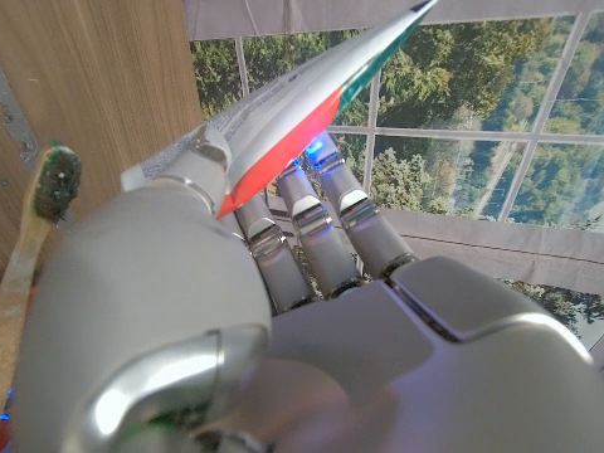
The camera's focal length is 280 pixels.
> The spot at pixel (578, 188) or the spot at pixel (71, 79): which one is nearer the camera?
the spot at pixel (71, 79)
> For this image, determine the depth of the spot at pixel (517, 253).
17.4 inches
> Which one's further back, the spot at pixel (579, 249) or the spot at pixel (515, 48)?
the spot at pixel (579, 249)
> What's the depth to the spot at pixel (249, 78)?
17.0 inches
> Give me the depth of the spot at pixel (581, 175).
14.3 inches
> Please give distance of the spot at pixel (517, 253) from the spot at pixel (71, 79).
24.1 inches
